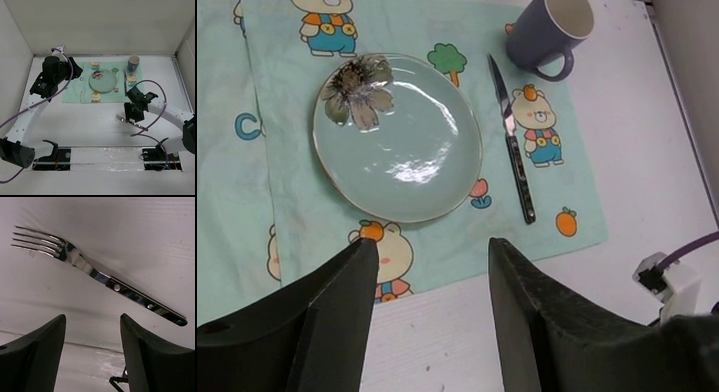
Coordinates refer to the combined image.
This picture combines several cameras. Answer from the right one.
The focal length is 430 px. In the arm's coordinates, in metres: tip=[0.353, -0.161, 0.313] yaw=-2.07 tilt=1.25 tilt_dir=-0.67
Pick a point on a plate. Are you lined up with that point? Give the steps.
Plate: at (400, 143)
Where the gripper would land if lowered straight down: (301, 305)
Gap right in the picture ≈ 0.089 m
Gap up in the picture ≈ 0.181 m
Picture right, in the arm's axes = (cos(yaw), sin(yaw)) = (cos(-2.07), sin(-2.07)) = (-0.479, -0.878)
Picture up, in the arm's axes = (-sin(yaw), cos(yaw)) = (0.878, -0.479)
Move = gap right · picture right + gap up · picture up = 0.089 · (-0.479, -0.878) + 0.181 · (0.878, -0.479) = (0.116, -0.165) m
Target = tip + move = (0.353, -0.161) + (0.116, -0.165) = (0.469, -0.326) m
Length of the move = √(0.116² + (-0.165)²) = 0.202 m
Lined up (within 0.02 m)? 0.202 ≥ 0.02, so no
